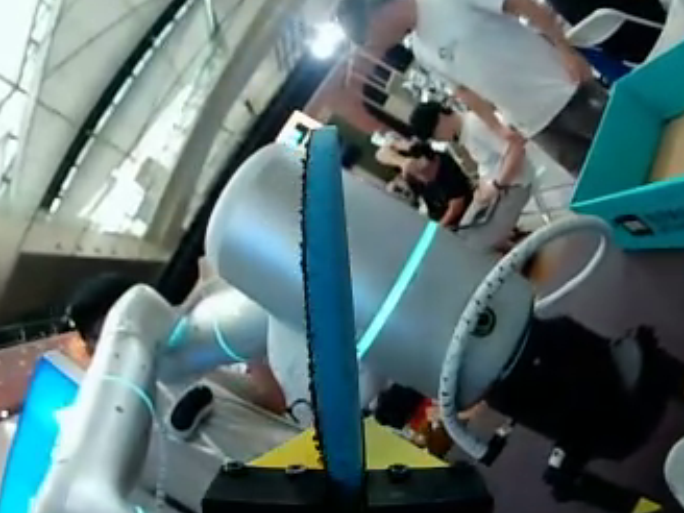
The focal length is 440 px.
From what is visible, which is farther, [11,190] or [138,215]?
[138,215]

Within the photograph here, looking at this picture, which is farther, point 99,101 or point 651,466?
point 99,101

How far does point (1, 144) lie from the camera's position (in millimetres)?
3681

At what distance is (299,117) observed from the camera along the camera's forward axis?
23.344ft

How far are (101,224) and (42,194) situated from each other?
134.2cm

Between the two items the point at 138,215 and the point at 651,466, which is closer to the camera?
the point at 651,466

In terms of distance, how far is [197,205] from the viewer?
24.028ft

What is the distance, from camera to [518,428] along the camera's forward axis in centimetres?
68.7

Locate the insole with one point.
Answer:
(332, 311)

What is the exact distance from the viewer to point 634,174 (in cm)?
66.7

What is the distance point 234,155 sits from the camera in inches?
286.61

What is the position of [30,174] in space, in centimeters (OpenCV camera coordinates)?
(-379.7, -100.9, 430.4)

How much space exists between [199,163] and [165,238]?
4.832 feet

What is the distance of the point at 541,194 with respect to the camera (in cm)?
255.0

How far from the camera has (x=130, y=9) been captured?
4450 mm

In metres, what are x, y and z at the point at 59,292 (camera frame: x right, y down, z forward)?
(-4.067, 0.514, 5.372)

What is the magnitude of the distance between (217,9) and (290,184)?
6.79 meters

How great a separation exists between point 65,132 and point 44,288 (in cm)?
214.8
